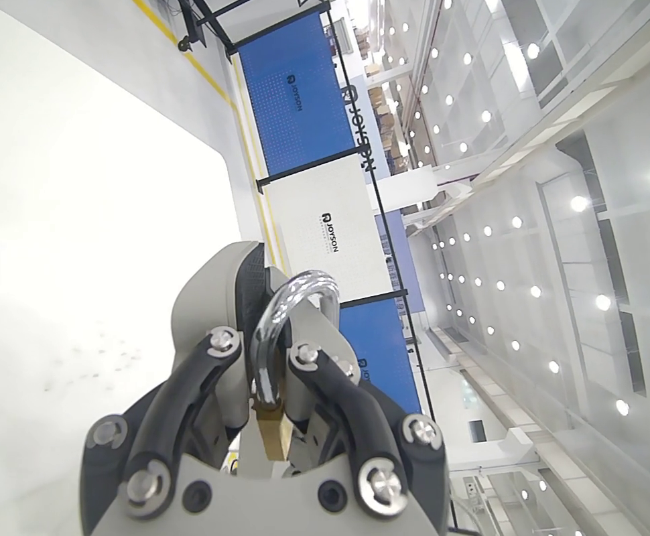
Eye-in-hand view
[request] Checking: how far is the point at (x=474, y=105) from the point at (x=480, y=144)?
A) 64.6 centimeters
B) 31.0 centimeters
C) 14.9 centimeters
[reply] A
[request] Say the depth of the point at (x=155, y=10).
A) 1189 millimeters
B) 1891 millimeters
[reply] B
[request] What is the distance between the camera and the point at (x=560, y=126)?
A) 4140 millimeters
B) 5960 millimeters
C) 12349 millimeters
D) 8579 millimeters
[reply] A
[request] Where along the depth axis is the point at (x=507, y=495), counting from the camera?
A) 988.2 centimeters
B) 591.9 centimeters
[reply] B
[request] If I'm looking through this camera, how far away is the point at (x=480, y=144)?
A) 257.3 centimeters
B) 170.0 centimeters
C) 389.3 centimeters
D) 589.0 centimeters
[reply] D
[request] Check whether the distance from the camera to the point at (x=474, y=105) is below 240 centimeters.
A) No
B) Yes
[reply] A
